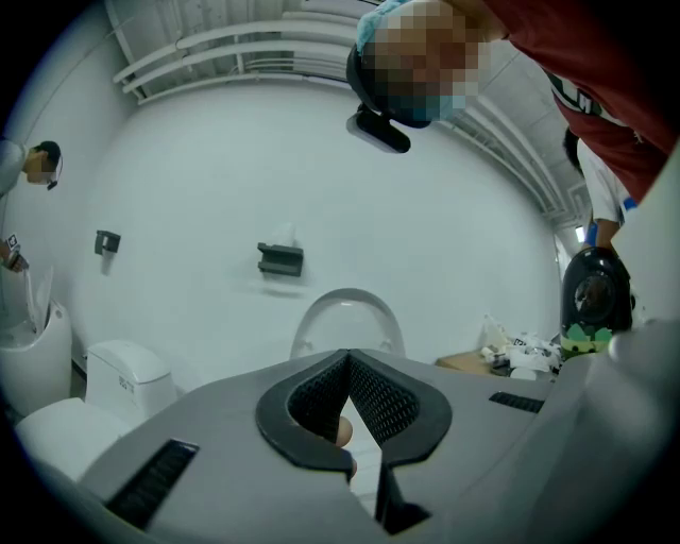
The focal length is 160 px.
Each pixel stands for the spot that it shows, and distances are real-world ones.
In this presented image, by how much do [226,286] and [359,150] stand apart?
994mm

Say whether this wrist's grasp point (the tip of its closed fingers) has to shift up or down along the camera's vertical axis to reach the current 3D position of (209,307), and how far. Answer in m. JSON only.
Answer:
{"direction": "down", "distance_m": 0.102}

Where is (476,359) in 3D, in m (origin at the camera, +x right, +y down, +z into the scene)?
(0.785, 0.535, 0.720)

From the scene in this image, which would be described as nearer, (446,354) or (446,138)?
(446,354)

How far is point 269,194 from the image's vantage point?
66.4 centimetres

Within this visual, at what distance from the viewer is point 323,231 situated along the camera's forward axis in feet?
2.28

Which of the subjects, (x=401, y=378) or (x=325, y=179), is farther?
(x=325, y=179)

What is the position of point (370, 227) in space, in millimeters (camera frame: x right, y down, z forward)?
(125, -200, 749)

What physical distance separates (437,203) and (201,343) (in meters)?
1.44

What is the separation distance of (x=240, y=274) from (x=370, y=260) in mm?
558

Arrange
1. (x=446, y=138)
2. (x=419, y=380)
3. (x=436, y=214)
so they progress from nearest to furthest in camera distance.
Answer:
(x=419, y=380), (x=436, y=214), (x=446, y=138)

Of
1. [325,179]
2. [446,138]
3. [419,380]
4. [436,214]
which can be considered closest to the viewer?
[419,380]

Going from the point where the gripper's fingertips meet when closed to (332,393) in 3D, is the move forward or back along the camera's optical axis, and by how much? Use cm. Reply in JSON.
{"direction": "back", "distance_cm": 2.6}

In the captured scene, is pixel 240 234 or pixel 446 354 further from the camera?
pixel 446 354

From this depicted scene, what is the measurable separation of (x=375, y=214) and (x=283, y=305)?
60.0 centimetres

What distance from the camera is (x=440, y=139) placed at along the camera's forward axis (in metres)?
1.07

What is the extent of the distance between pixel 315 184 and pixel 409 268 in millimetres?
621

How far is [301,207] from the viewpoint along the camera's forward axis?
68.8 cm

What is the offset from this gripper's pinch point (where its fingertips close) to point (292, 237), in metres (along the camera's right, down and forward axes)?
(-0.205, -0.178, 0.486)

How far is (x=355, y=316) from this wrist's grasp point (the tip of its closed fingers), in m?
0.40

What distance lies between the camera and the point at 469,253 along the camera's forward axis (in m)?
0.90

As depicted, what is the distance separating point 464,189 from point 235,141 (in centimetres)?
159.6

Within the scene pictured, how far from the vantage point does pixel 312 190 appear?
0.71m

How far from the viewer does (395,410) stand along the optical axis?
6.1cm

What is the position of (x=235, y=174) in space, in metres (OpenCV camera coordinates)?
(-0.537, -0.470, 0.639)

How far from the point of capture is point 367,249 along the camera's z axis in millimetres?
727

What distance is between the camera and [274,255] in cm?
61.1
